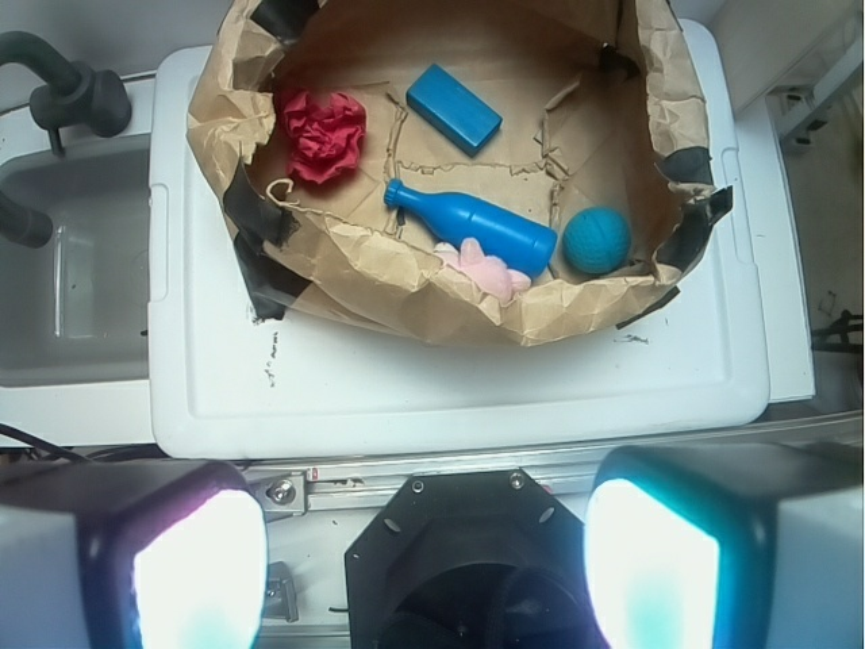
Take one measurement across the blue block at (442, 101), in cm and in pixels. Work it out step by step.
Actual size ≈ 6.5 cm
Edges: (417, 80), (489, 140)
Apparent size = √((489 - 417)² + (140 - 80)²) = 94 px
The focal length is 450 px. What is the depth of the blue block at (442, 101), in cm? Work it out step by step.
Depth = focal length × actual size / apparent size = 450 × 6.5 / 94 = 31.1 cm
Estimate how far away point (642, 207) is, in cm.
27.7
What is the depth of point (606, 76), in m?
0.302
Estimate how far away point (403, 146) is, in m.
0.310
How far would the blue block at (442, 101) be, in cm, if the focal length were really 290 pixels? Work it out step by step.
Depth = focal length × actual size / apparent size = 290 × 6.5 / 94 = 20.1 cm
